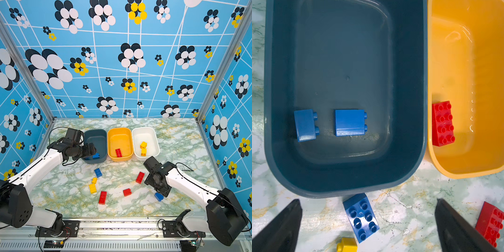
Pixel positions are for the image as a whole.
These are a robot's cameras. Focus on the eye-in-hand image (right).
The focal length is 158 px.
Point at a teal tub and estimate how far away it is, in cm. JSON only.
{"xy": [344, 47], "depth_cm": 22.0}
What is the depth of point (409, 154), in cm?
19.7
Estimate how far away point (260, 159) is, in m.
0.19
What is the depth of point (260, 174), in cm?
18.9
